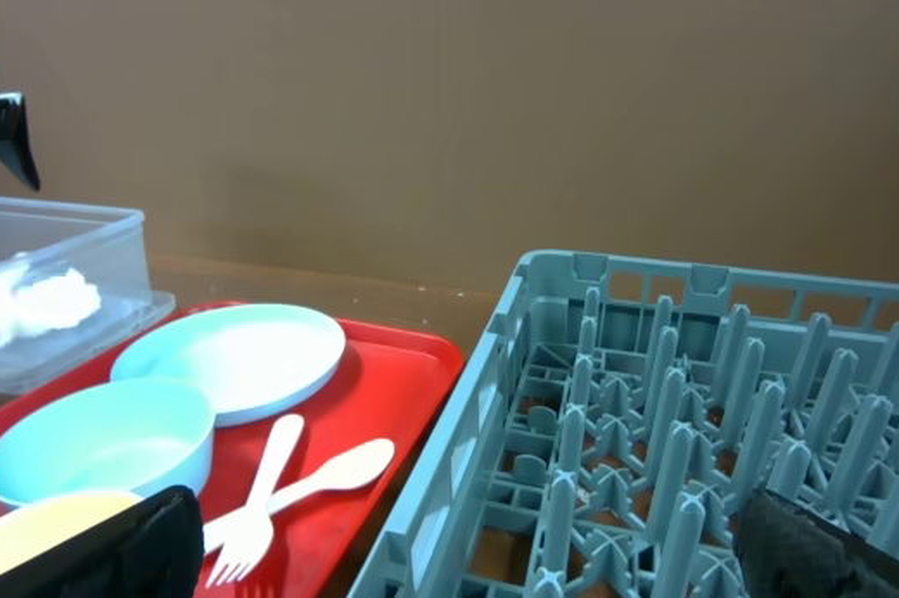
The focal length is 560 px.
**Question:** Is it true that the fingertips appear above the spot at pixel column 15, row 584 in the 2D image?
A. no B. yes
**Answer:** B

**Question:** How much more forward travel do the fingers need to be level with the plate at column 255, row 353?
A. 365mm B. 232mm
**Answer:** A

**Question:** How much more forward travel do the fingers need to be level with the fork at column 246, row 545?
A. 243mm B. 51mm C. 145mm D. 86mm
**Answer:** C

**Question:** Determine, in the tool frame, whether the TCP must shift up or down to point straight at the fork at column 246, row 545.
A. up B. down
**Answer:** B

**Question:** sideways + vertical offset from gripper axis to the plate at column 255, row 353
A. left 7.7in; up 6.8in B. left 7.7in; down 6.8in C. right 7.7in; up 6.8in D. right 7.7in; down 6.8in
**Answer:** B

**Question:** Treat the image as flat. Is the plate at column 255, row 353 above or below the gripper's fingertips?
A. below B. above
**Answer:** B

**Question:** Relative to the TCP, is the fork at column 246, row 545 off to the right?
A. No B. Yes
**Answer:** A

